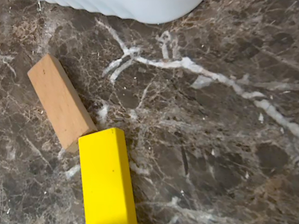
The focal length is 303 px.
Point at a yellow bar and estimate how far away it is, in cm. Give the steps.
Position in the image: (107, 183)
Edge pixels: (82, 185), (130, 178)
Size in pixels = √((130 − 82)² + (185 − 178)²) = 49 px
Real size ≈ 3.3 cm
Depth = focal length × real size / size in pixels = 303 × 3.3 / 49 = 20.4 cm
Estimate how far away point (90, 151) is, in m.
0.20
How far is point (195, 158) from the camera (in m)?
0.19
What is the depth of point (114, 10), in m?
0.21
